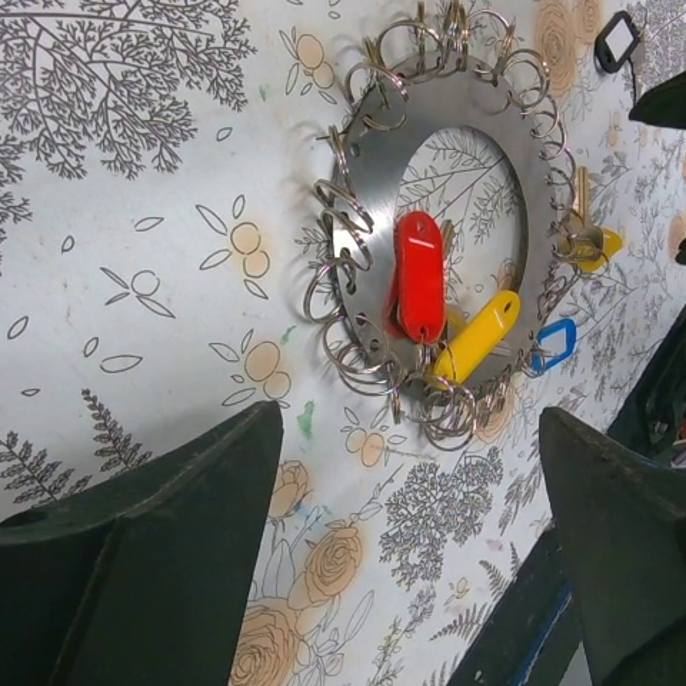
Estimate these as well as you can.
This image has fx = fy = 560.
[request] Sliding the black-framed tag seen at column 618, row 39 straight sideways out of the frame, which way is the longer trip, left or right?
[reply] left
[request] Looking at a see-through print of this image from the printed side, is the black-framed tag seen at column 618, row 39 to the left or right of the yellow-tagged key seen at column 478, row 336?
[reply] right
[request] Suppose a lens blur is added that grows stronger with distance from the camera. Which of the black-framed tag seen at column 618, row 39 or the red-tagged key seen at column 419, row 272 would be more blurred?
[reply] the black-framed tag
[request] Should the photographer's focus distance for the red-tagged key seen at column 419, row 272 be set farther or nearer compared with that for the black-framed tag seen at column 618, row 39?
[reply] nearer
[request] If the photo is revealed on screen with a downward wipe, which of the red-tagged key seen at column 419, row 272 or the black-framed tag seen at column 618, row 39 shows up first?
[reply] the black-framed tag
